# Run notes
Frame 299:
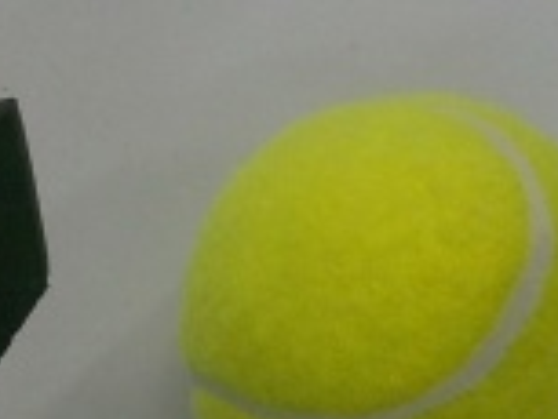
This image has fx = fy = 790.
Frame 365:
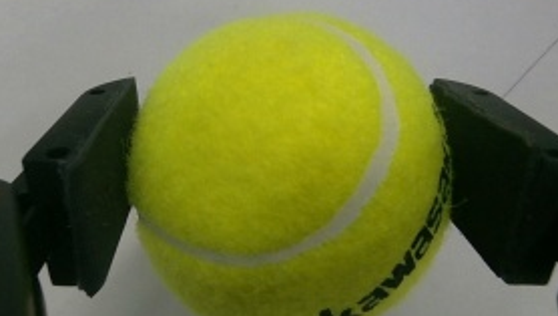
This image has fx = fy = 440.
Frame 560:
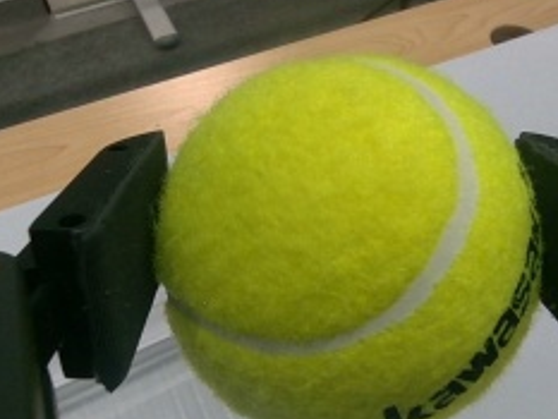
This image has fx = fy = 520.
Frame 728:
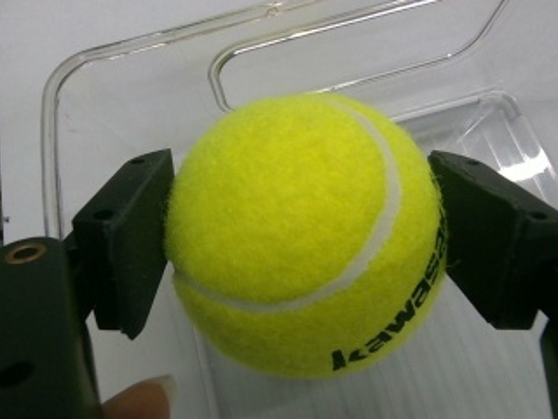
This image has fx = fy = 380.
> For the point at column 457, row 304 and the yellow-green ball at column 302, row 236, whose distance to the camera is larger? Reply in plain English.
The farther one is the point at column 457, row 304.
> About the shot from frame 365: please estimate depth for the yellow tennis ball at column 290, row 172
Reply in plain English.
Close to 77 mm.
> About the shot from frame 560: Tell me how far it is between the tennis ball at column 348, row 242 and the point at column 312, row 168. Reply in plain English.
Roughly 13 mm in a straight line.
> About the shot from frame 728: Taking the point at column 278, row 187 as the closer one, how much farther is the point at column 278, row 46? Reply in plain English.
94 mm more distance.
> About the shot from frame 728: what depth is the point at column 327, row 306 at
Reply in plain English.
It's about 76 mm away.
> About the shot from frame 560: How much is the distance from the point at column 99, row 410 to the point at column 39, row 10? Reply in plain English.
Just about 1683 mm.
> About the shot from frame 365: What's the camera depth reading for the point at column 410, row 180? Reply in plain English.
Somewhere near 81 mm.
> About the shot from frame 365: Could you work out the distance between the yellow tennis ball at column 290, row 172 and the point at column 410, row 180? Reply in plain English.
Best guess: 22 mm.
